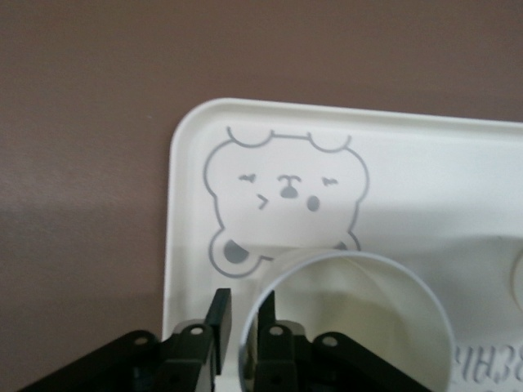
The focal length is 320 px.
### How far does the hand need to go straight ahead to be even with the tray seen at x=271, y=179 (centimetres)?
4 cm

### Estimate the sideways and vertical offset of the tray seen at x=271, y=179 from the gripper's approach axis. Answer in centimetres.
right: 1 cm; up: 7 cm

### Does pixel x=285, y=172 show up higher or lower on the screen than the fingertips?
higher

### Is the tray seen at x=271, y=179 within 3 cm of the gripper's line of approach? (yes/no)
no

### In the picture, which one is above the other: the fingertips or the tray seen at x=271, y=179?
the tray seen at x=271, y=179

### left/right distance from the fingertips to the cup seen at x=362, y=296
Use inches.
right: 3 in

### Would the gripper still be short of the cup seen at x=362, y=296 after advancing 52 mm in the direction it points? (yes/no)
no

